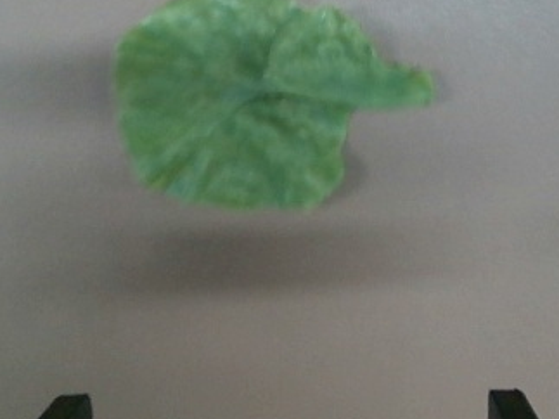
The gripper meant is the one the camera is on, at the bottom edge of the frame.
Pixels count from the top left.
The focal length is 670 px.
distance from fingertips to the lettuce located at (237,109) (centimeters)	18.5
